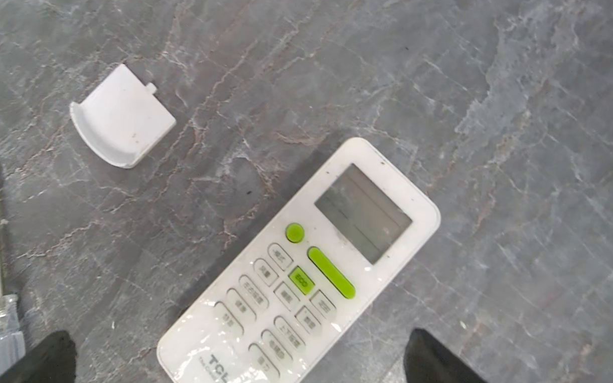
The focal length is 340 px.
Question: At what distance from the camera does the surface at (297, 198) appear?
Answer: roughly 16.6cm

Question: If I drew a straight line from the surface at (235, 223) to the surface at (502, 252), how long would it be?
Answer: roughly 13.0cm

Question: So how far away from us is the surface at (235, 223) in this picture?
Answer: roughly 17.6cm

Question: Are the camera and the surface at (379, 191) separated by more than 40cm? Write 1 for yes and 0 for no.
Answer: 0

Question: Depth reading at the surface at (222, 233)?
Answer: roughly 17.5cm

